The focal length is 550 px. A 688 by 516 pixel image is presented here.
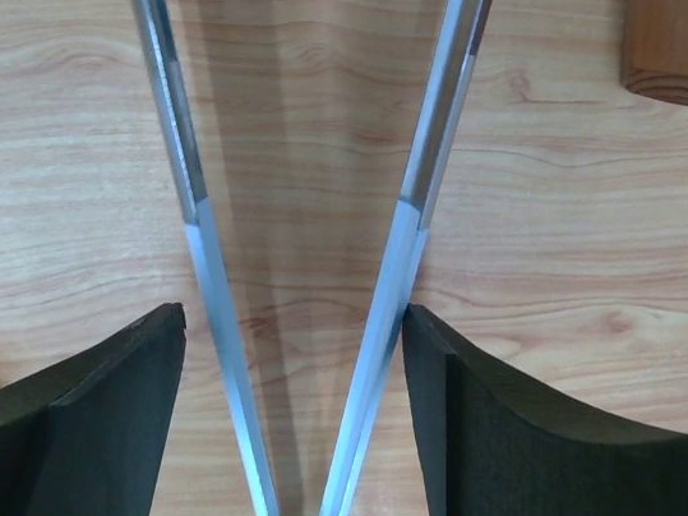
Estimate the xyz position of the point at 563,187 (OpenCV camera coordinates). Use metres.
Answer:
(0.062, -0.020, 0.158)

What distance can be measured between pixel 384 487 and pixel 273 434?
0.046m

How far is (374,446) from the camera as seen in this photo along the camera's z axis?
0.623 ft

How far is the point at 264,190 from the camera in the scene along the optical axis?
150 millimetres

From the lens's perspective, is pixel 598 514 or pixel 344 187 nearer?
pixel 598 514

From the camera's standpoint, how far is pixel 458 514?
0.093 m

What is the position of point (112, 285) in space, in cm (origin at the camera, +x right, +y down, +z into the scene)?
(-6.8, 0.8, 15.8)

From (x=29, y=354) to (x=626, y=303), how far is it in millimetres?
186

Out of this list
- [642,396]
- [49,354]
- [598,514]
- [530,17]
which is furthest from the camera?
[642,396]

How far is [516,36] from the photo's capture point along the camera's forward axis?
0.460ft

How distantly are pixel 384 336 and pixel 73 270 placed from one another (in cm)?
9.3

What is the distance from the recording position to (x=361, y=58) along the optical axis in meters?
0.139

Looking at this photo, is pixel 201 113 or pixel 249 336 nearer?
pixel 201 113

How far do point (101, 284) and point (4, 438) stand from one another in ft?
0.334

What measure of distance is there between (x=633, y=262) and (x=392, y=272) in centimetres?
7.4

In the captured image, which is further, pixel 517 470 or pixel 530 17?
pixel 530 17

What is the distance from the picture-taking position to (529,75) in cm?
14.4

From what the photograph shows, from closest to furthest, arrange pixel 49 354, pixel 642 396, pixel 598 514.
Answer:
pixel 598 514, pixel 49 354, pixel 642 396

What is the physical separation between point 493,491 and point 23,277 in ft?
0.459

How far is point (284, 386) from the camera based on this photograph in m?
0.177

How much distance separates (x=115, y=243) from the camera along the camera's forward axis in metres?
0.153

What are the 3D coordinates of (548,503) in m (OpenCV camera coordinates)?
(0.021, 0.026, 0.059)

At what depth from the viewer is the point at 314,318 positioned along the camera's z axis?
168 millimetres
